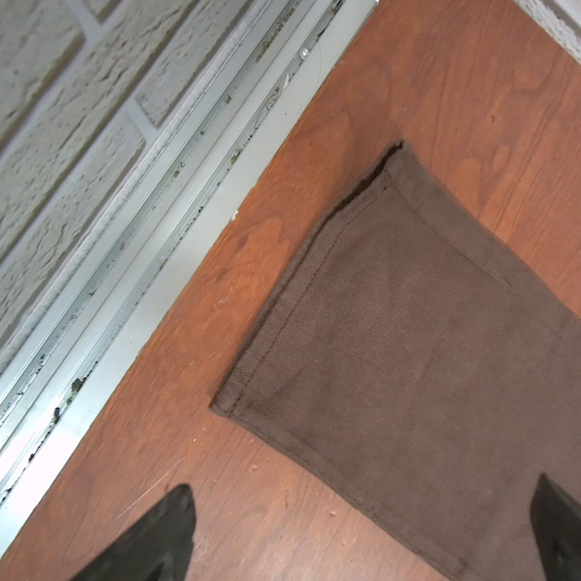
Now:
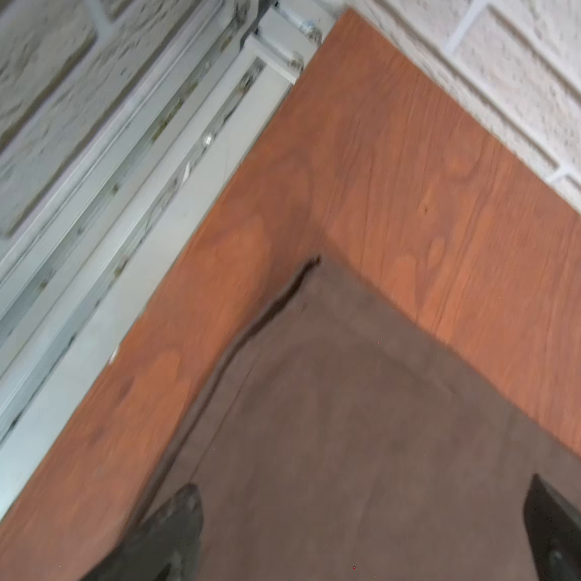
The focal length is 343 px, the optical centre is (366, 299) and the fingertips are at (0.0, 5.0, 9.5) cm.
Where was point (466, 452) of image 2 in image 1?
[518, 340]
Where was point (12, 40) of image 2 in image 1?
out of view
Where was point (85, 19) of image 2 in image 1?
out of view
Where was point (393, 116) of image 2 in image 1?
[467, 30]
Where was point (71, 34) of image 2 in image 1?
out of view
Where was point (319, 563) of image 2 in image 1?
[384, 402]
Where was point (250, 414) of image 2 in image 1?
[334, 274]
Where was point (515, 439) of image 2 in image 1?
[565, 338]
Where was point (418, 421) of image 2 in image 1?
[475, 305]
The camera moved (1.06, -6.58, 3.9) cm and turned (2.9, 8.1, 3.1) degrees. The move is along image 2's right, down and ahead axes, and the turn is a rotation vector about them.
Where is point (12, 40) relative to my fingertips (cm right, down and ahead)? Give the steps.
Same point in image 1: out of view, so can't triangulate
Estimated depth ~ 14.4 cm
Right of the camera ~ -14.9 cm
Down from the camera ~ -10.2 cm
Offset = (right, down, depth) - fingertips = (-14.9, -10.2, 14.4) - (0.0, 5.0, 9.5) = (-14.9, -15.2, 4.9) cm
Would the fingertips close on that exact spot? no
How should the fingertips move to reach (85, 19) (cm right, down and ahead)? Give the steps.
Same point in image 1: out of view, so can't triangulate
Estimated depth ~ 17.1 cm
Right of the camera ~ -14.0 cm
Down from the camera ~ -13.1 cm
Offset = (right, down, depth) - fingertips = (-14.0, -13.1, 17.1) - (0.0, 5.0, 9.5) = (-14.0, -18.1, 7.6) cm
Would the fingertips close on that exact spot? no
